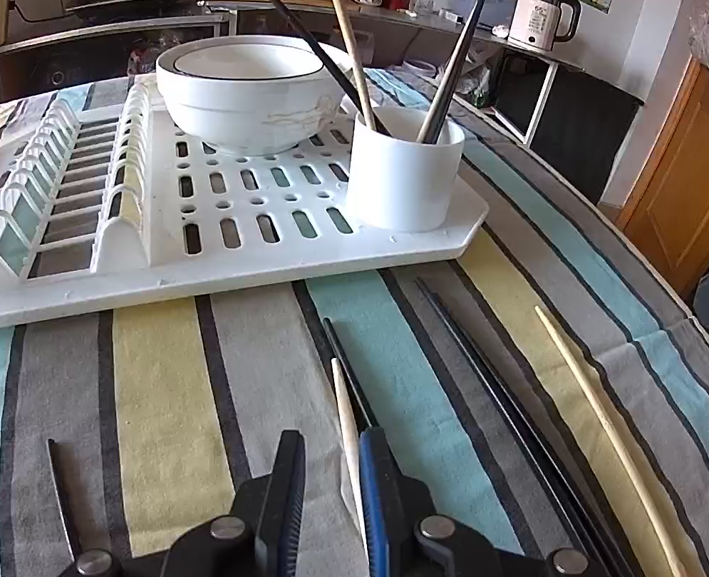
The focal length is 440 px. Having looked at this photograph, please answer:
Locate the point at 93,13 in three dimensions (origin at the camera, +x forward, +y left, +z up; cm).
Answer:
(88.1, 69.8, 78.8)

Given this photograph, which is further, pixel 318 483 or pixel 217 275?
pixel 217 275

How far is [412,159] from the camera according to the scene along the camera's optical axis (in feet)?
0.775

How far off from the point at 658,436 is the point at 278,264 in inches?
9.49

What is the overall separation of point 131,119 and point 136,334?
0.752 ft

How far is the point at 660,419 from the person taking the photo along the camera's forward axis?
0.697 feet

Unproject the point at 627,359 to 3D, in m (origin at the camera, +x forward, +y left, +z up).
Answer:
(0.243, -0.179, -0.041)

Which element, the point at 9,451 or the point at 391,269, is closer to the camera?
the point at 9,451

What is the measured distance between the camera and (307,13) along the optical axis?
4.326 feet

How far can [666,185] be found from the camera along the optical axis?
5.203 feet

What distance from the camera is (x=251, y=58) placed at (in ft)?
1.121

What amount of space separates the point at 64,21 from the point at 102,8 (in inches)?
9.10

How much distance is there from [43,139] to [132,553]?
13.16 inches

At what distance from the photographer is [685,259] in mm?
1313

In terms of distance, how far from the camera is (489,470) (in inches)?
6.83

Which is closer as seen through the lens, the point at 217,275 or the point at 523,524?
the point at 523,524

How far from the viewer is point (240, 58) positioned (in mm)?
339
